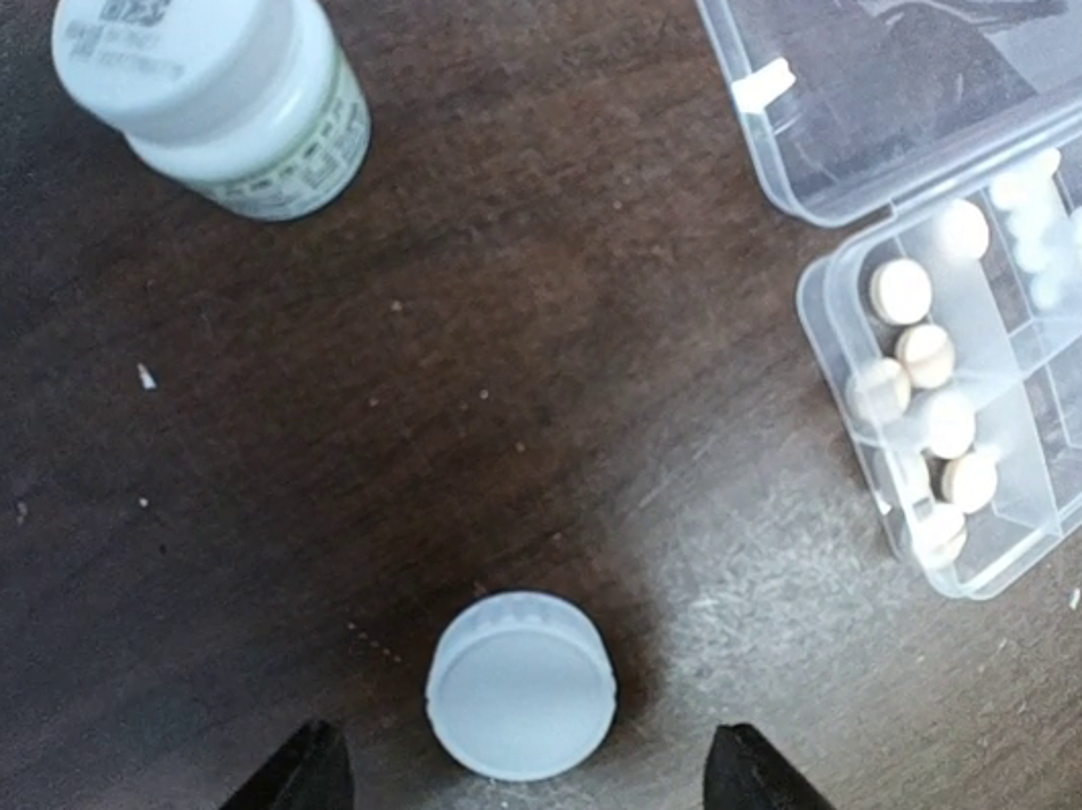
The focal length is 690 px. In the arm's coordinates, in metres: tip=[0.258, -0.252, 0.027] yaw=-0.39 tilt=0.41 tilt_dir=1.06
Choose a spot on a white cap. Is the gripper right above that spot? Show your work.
White cap: at (519, 682)
Where the gripper would land: (528, 743)
Gap right in the picture ≈ -0.001 m
Gap up in the picture ≈ 0.010 m
Picture right, in the arm's axes = (cos(yaw), sin(yaw)) = (cos(-0.39), sin(-0.39)) = (0.925, -0.380)
Picture up, in the arm's axes = (-sin(yaw), cos(yaw)) = (0.380, 0.925)
Move = gap right × picture right + gap up × picture up = -0.001 × (0.925, -0.380) + 0.010 × (0.380, 0.925) = (0.003, 0.010) m
Goal = tip + move = (0.258, -0.252) + (0.003, 0.010) = (0.261, -0.242) m
Length of the move = √(0.003² + 0.010²) = 0.010 m
Lined up (within 0.02 m)? 0.010 < 0.02, so yes
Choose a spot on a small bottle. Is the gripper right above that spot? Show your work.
Small bottle: at (188, 43)
Where the gripper would land: (528, 743)
Gap right in the picture ≈ -0.034 m
Gap up in the picture ≈ 0.089 m
Picture right, in the arm's axes = (cos(yaw), sin(yaw)) = (cos(-0.39), sin(-0.39)) = (0.925, -0.380)
Picture up, in the arm's axes = (-sin(yaw), cos(yaw)) = (0.380, 0.925)
Move = gap right × picture right + gap up × picture up = -0.034 × (0.925, -0.380) + 0.089 × (0.380, 0.925) = (0.002, 0.095) m
Goal = tip + move = (0.258, -0.252) + (0.002, 0.095) = (0.260, -0.157) m
Length of the move = √(0.002² + 0.095²) = 0.095 m
Lined up (within 0.02 m)? 0.095 ≥ 0.02, so no
